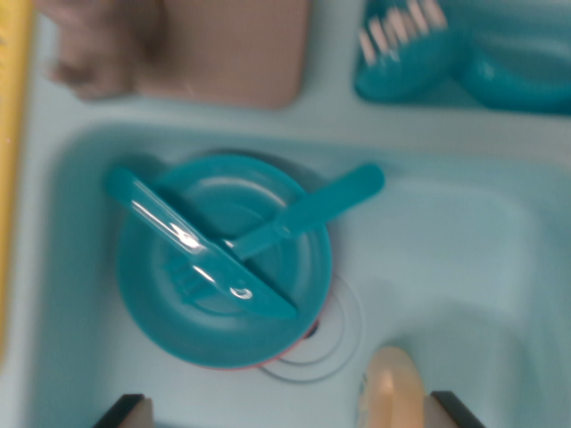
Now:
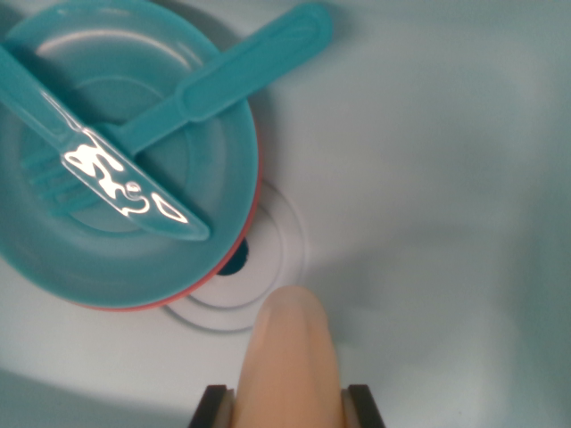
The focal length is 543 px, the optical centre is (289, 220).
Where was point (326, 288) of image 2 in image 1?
[376, 349]
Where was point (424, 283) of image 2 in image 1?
[446, 344]
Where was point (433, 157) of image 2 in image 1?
[450, 256]
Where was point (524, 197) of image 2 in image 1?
[514, 285]
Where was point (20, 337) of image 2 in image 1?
[150, 389]
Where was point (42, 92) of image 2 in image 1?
[181, 220]
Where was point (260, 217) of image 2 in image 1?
[328, 298]
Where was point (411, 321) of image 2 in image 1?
[438, 371]
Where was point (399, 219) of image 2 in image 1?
[427, 299]
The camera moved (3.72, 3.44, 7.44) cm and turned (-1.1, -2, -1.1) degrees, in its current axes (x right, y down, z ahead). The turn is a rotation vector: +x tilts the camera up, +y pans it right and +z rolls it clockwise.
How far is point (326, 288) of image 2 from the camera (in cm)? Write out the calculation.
In image 1: (376, 349)
Lens distortion: small
With the camera's turn undone = (376, 349) rotated by (1.1, 2, 1.1) degrees = (393, 341)
Parallax in x = 393 − 326 = 67 px
Pixels from centre = 393 − 289 = 104 px
Depth = (focal length × move right − pixels from centre × move ahead) / parallax = (543 × 3.72 − 104 × 7.44) / 67 = (2019.96 − 773.76) / 67 = 1246.2 / 67 = 18.6 cm
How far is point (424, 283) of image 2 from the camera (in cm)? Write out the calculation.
In image 1: (446, 344)
Lens distortion: small
With the camera's turn undone = (446, 344) rotated by (1.1, 2, 1.1) degrees = (464, 338)
Parallax in y = 338 − 283 = 55 px
Pixels from centre = 338 − 220 = 118 px
Depth = (focal length × move down − pixels from centre × move ahead) / parallax = (543 × 3.44 − 118 × 7.44) / 55 = (1867.92 − 877.92) / 55 = 990 / 55 = 18.0 cm
